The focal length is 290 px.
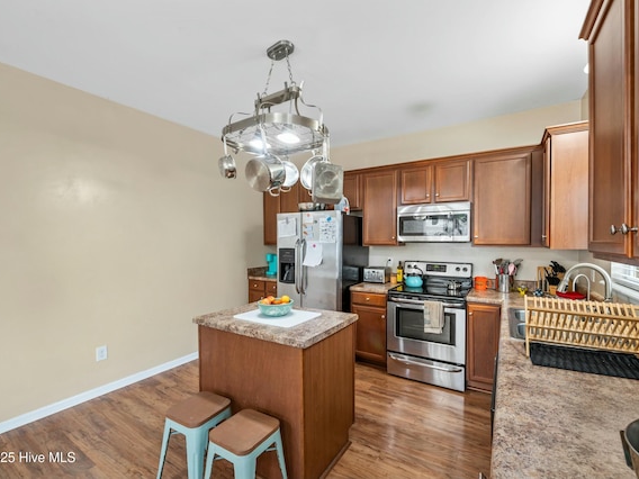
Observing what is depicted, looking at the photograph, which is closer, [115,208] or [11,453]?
[11,453]

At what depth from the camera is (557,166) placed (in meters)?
2.11

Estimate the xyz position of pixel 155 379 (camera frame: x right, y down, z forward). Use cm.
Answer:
(-166, 143, 309)

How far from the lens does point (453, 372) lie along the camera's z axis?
2646 mm

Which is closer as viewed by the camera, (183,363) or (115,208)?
(115,208)

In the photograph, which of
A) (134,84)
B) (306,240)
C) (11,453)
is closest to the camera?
(11,453)

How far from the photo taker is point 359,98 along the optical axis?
270 centimetres

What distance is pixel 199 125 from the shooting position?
3.44 m

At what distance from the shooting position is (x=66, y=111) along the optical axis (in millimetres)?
2605

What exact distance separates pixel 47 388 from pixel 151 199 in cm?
181

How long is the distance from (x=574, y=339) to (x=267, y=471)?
5.77 feet

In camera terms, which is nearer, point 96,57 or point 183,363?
point 96,57

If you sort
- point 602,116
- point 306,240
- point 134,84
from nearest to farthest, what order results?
point 602,116 → point 134,84 → point 306,240

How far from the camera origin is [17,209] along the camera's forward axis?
7.74 ft

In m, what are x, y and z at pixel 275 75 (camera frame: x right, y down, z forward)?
(-0.35, -1.31, 2.38)

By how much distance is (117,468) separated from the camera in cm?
190

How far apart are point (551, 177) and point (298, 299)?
8.80 ft

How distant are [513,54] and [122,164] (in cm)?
343

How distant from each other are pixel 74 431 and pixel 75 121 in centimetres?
248

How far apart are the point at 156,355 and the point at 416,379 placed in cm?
270

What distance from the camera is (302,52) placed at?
2.05m

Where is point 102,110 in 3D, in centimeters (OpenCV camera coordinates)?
(-197, -118, 281)

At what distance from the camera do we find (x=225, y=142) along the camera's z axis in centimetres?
193
